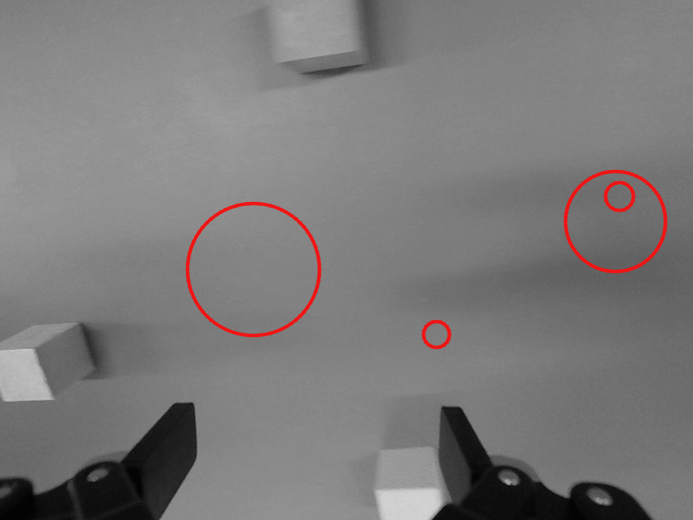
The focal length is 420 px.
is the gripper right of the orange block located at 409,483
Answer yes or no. No.
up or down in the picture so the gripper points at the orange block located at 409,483 Down.
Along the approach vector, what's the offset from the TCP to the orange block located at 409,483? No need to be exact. Around 23 centimeters.
